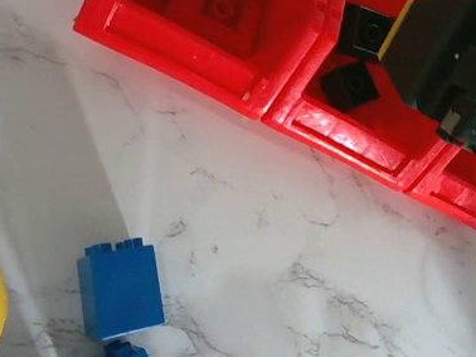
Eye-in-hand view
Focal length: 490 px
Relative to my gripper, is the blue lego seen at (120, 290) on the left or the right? Left, no doubt.
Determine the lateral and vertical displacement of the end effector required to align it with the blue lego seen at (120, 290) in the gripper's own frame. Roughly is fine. It's 6 cm left and 11 cm down.
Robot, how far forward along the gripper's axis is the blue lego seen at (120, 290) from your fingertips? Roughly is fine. Approximately 10 cm.
